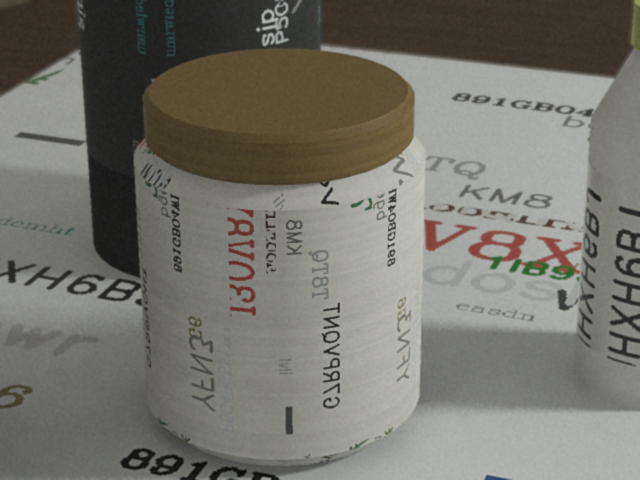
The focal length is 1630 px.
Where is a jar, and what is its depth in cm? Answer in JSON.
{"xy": [281, 253], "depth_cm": 44.6}
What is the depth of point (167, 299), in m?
0.468
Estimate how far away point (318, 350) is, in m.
0.460
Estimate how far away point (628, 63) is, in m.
0.488
